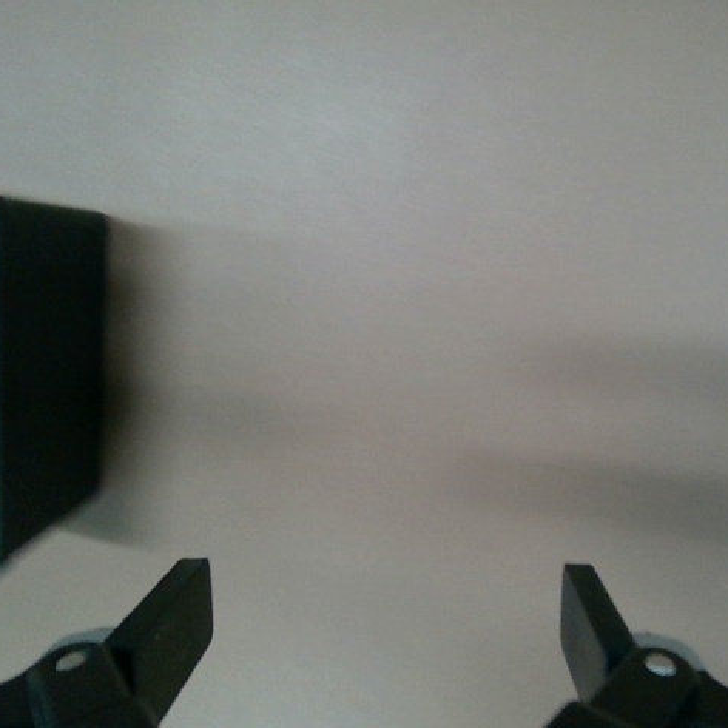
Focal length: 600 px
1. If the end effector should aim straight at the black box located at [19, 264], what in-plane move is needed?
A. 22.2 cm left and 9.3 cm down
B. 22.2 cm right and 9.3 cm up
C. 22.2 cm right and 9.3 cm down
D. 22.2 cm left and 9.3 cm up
D. 22.2 cm left and 9.3 cm up
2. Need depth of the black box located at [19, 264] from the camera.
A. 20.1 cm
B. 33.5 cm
B. 33.5 cm
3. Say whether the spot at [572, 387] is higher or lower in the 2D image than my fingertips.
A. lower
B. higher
B. higher
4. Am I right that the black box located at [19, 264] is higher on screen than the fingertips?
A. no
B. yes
B. yes
